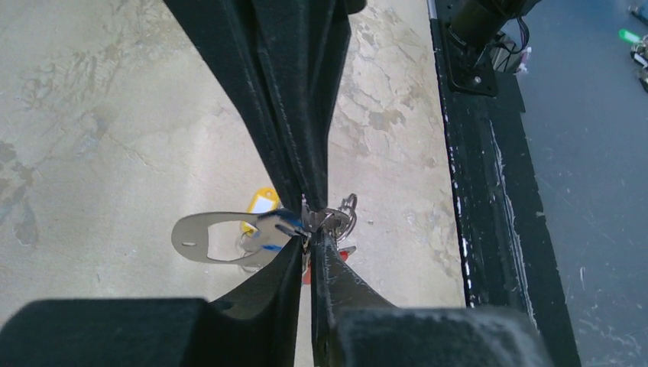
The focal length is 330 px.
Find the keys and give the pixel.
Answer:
[336,220]

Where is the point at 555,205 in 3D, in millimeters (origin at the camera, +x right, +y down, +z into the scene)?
(268, 22, 385)

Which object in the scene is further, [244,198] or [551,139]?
[551,139]

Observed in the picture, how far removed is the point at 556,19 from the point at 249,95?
2.212 ft

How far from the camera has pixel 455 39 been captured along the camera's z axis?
1.472 feet

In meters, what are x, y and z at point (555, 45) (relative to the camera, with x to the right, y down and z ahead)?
(0.365, -0.227, 0.524)

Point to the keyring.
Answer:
(205, 238)

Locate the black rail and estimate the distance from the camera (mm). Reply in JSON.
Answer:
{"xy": [474, 191], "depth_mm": 367}

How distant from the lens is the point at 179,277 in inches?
10.12

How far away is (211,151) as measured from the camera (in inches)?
12.04

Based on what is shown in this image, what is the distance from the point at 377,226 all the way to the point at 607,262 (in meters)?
0.280

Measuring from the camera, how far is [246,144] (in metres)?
0.318

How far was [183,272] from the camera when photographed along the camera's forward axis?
0.259 meters

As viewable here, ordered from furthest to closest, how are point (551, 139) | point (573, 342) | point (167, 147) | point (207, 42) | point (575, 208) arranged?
point (551, 139)
point (575, 208)
point (573, 342)
point (167, 147)
point (207, 42)

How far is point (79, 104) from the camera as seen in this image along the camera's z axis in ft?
0.951

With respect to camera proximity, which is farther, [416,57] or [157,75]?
[416,57]

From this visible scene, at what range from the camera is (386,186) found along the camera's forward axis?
1.122 feet

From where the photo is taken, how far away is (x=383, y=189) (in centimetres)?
34.0

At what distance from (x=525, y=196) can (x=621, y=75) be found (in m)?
0.358

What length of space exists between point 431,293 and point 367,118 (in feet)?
0.645
